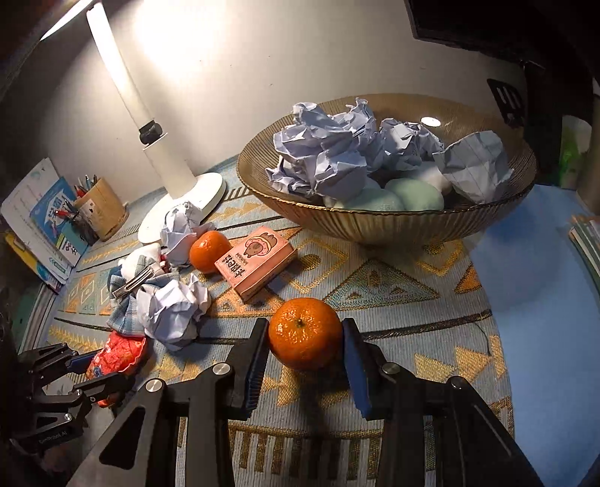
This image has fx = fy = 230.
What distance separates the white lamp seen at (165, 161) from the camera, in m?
0.267m

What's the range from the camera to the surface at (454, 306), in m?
0.126m

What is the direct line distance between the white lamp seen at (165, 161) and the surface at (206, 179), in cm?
7.4cm

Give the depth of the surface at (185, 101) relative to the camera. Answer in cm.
26.0cm

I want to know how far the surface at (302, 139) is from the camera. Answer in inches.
5.5in

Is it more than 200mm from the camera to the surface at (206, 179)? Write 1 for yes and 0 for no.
1

